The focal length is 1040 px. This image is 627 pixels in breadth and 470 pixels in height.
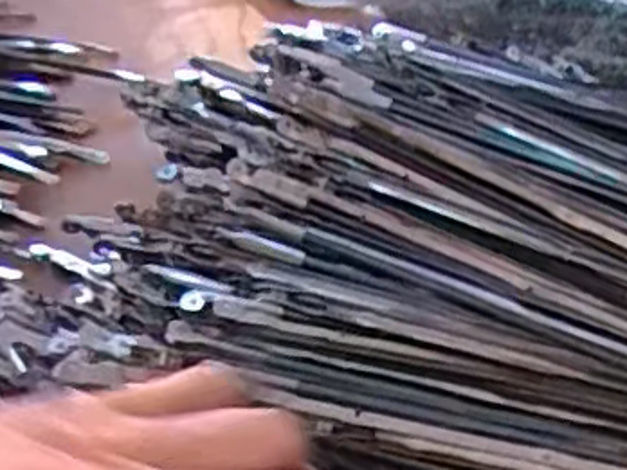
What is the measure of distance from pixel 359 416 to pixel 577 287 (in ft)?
0.25

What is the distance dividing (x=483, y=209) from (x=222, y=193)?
0.272ft

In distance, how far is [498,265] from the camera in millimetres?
311

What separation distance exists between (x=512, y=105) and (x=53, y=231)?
18.7 centimetres

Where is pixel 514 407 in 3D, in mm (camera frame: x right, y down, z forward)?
(58, 50, 298)

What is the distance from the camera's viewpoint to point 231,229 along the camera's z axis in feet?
1.05

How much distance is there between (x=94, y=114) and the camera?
47.8cm

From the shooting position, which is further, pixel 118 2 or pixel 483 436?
pixel 118 2

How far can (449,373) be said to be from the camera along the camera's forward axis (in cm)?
29.9

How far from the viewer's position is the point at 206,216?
334 mm

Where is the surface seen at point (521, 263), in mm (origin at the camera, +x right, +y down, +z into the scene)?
(63, 9, 311)

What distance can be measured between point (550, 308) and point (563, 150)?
0.202 feet

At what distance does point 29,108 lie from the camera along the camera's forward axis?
0.48 m

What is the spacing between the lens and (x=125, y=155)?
46.2 cm

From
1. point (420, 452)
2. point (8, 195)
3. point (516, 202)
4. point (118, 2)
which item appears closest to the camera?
point (420, 452)

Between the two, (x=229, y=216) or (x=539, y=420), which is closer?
(x=539, y=420)

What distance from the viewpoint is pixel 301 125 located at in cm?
33.8

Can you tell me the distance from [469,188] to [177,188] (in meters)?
0.10

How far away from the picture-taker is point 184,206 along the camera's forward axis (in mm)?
345

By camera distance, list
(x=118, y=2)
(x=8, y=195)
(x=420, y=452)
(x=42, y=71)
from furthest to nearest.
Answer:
1. (x=118, y=2)
2. (x=42, y=71)
3. (x=8, y=195)
4. (x=420, y=452)

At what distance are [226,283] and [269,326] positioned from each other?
2.0cm

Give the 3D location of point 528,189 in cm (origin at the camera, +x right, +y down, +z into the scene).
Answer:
(6.8, -1.4, 32.4)

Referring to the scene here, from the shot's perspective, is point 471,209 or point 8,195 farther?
point 8,195
